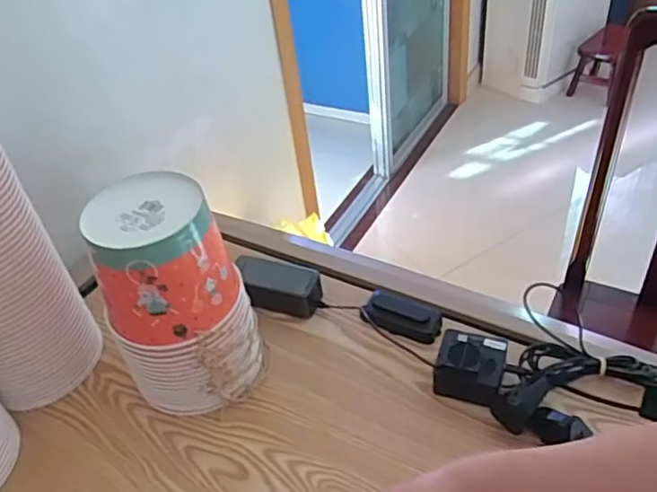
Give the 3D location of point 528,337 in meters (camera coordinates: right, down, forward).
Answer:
(0.262, 0.120, 0.807)

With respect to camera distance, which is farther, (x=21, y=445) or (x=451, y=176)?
(x=451, y=176)

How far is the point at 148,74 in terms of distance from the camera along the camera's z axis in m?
1.57

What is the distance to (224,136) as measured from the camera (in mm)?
1670

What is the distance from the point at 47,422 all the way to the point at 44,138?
108.9 centimetres

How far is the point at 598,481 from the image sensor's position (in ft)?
1.46

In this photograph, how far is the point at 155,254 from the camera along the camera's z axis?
612 mm

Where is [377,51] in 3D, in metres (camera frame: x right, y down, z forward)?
(0.180, -0.713, 2.256)

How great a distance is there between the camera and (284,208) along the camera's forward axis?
1.83 m

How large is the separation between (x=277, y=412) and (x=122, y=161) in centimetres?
114.9

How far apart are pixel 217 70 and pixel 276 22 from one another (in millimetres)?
187

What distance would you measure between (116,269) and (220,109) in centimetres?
105.7

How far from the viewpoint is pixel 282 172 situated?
5.776 ft

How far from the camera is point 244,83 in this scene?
156.1 centimetres

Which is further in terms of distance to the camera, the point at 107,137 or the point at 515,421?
the point at 107,137

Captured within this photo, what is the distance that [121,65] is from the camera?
1.57m

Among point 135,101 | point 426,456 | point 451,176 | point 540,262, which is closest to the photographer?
point 426,456

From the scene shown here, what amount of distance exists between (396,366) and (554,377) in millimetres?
190

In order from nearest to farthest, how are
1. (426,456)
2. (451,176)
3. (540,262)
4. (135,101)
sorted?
1. (426,456)
2. (135,101)
3. (540,262)
4. (451,176)

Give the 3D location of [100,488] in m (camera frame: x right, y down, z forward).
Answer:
(-0.257, 0.274, 0.694)

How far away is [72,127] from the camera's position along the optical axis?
1.67m

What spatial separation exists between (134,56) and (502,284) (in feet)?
4.17
